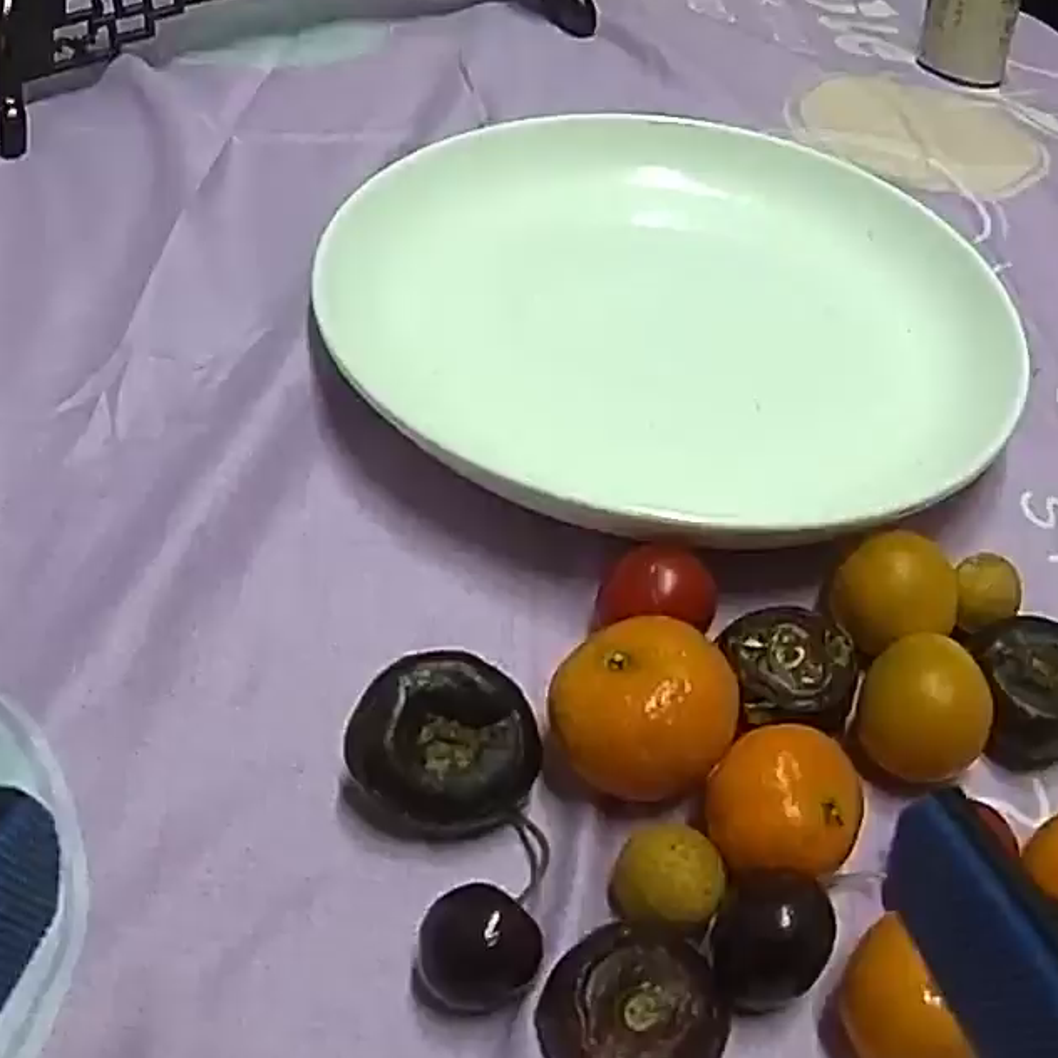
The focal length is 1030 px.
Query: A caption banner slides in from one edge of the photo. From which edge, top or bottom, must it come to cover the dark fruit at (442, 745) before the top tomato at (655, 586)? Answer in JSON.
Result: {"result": "bottom"}
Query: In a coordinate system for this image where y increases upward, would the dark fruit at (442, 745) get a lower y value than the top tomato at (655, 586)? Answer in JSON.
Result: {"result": "yes"}
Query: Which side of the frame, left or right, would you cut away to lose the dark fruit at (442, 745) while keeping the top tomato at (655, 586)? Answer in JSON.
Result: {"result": "left"}
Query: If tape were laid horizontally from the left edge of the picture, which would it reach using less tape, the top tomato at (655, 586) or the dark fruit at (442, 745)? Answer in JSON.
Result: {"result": "the dark fruit"}
